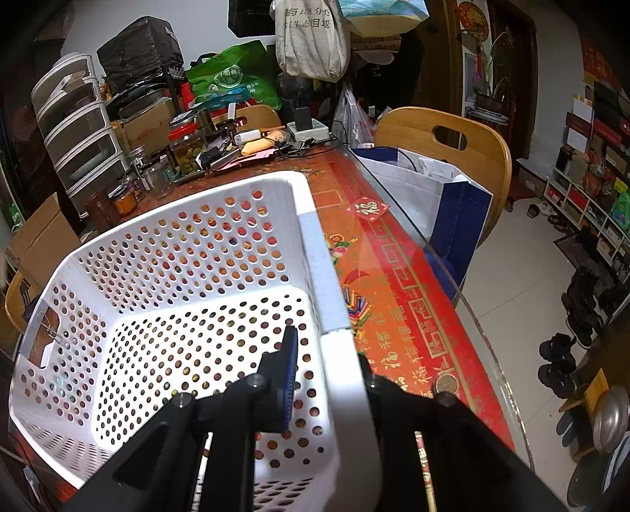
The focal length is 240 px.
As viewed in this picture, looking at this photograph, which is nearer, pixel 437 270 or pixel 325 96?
pixel 437 270

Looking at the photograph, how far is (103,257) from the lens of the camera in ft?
0.63

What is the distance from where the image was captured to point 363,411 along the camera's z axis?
60mm

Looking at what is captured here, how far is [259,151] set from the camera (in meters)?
0.55

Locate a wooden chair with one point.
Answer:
(445, 138)

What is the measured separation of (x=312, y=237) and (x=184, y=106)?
1219mm

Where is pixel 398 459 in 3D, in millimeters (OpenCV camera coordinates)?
(22, 48, 45)

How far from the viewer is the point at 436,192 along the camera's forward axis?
1.333 ft

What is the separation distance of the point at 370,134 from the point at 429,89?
1483mm

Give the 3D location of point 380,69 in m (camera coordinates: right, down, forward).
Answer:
(0.276, -0.801, 0.681)

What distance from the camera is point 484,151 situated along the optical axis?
0.35 metres

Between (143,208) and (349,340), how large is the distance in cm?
68.6

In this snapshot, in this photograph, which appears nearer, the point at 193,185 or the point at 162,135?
the point at 193,185

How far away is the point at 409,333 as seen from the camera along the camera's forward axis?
0.20 metres

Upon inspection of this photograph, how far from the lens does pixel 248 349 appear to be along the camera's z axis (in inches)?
7.98

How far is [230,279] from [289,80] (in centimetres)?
110.6

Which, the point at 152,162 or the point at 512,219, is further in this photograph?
the point at 512,219

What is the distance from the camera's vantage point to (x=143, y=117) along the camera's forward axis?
69.8 cm

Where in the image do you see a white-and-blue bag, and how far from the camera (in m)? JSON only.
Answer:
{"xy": [433, 185], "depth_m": 0.403}
